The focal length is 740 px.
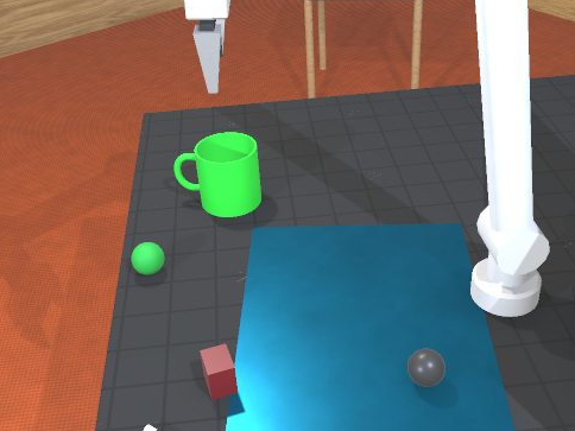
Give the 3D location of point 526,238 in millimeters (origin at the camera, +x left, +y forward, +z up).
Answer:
(-264, 820, -25)

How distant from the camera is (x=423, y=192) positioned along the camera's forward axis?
3.634 ft

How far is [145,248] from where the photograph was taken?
962 millimetres

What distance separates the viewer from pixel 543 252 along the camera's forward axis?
835 mm

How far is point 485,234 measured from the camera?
0.861 metres

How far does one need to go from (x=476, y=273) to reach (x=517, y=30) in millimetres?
319

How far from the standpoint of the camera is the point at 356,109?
52.69 inches

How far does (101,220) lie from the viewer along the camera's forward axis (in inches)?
89.91

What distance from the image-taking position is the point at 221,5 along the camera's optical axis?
0.613 meters

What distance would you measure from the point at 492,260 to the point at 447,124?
0.459 meters

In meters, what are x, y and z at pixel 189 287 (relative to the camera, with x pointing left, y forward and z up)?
(0.126, 0.958, -0.093)

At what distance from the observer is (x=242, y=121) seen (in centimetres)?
132.5
